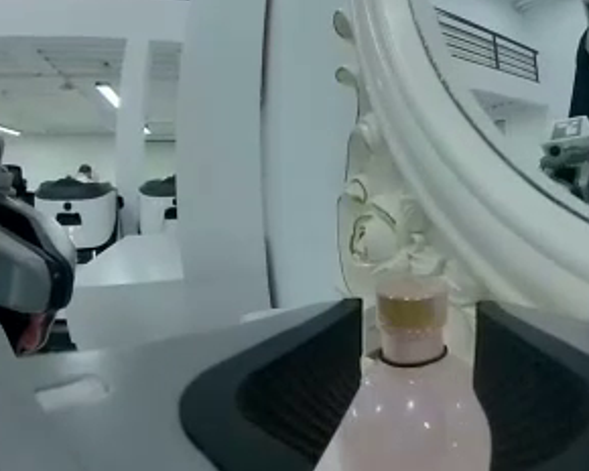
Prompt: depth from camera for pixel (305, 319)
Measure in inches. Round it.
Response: 4 inches

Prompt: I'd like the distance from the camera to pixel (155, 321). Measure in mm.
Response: 963 millimeters

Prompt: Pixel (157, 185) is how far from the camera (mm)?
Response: 2294 millimeters

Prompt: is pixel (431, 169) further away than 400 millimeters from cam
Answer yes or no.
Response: no

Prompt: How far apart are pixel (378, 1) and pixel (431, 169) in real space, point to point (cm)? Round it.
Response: 16 centimeters

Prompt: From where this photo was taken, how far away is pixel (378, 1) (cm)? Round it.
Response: 20 centimeters

